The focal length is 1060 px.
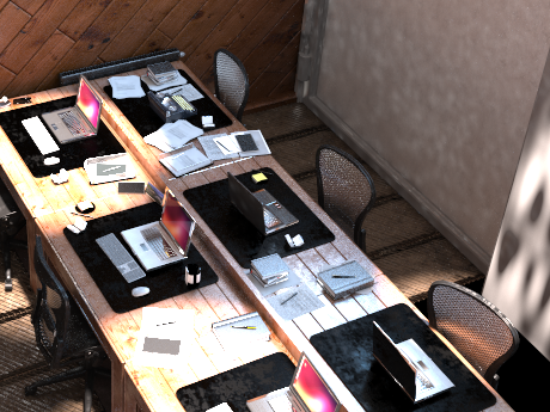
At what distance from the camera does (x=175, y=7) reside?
8131mm

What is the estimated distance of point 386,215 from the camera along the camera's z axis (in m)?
8.21

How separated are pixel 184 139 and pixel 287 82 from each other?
2.04 metres

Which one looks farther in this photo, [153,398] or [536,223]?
[536,223]

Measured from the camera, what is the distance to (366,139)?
8732 mm

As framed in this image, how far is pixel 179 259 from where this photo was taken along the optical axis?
252 inches

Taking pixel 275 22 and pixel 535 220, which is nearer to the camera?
pixel 535 220

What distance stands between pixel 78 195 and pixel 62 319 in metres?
1.17

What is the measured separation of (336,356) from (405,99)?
278cm

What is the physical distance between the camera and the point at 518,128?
7124mm

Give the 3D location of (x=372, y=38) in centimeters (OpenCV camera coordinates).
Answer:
(76, -130, 828)

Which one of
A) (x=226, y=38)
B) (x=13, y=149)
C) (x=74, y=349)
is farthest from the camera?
(x=226, y=38)

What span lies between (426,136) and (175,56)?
2.04m

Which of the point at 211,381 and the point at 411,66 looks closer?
the point at 211,381

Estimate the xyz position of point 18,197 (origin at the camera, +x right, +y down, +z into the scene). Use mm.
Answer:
(-1692, -54, 6900)

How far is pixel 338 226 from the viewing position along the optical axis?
7295mm

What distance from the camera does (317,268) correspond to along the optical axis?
654 cm

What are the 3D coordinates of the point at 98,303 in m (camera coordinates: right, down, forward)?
(-1.02, 0.57, 6.11)

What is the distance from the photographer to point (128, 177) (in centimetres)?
705

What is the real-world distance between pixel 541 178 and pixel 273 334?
1.93 metres

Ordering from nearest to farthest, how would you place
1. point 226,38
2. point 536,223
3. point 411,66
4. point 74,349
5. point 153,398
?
point 153,398 → point 74,349 → point 536,223 → point 411,66 → point 226,38

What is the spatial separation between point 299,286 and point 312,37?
10.3 ft

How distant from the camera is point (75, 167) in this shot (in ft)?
23.3
